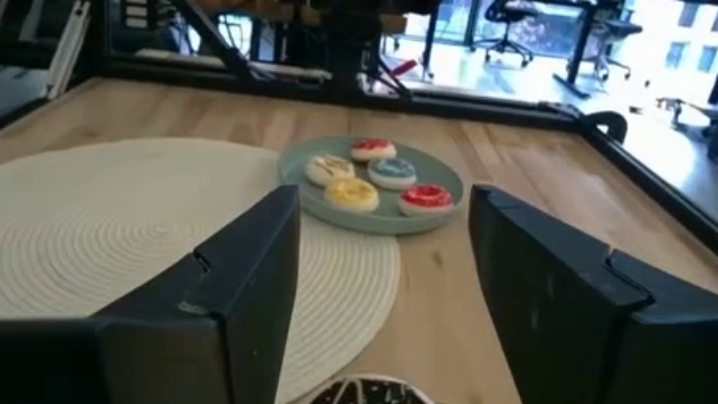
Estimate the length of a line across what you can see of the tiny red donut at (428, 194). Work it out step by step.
Actual size ≈ 4.6 cm
Edge pixels: (401, 195), (450, 195)
Size in the image = 450 - 401 = 49 px
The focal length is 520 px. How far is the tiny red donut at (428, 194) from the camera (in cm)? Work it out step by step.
Distance from the camera = focal length * actual size / size in the image = 520 * 4.6 / 49 = 48.8 cm
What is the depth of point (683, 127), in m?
3.66
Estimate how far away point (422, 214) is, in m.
0.45
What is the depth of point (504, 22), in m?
4.15
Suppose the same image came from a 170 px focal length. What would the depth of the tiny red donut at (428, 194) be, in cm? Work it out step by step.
Distance from the camera = focal length * actual size / size in the image = 170 * 4.6 / 49 = 16.0 cm
